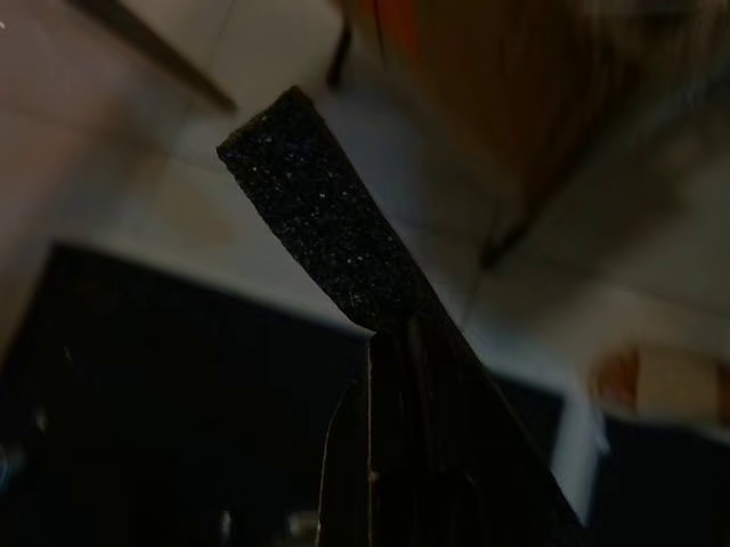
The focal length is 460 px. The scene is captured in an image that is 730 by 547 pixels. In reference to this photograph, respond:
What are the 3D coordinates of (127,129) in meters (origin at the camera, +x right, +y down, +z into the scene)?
(-0.481, -0.281, 0.928)

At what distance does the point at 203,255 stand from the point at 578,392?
67.7 cm

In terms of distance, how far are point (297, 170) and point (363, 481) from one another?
72mm

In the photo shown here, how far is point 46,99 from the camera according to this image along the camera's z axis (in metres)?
0.953

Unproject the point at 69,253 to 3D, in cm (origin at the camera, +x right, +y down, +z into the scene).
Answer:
(-55.9, -2.8, 86.7)

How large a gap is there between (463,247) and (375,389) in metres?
0.773

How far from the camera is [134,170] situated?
35.52 inches

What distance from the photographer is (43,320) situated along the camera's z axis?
0.848m

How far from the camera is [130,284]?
84.8cm

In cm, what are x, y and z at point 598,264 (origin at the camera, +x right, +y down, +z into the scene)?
(42.5, -0.7, 84.0)

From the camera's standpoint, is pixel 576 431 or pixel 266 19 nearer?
pixel 576 431

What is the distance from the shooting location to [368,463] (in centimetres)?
6.7

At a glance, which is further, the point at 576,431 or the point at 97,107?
the point at 97,107

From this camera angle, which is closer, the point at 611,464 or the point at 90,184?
the point at 611,464

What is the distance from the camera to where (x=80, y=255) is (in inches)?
34.13

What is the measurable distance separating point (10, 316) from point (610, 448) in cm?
103.0

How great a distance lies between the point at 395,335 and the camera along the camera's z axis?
0.351 feet

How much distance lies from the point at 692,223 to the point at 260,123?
989 mm

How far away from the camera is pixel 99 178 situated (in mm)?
898

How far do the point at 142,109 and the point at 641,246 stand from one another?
39.78 inches

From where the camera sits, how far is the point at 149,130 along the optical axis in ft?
3.031
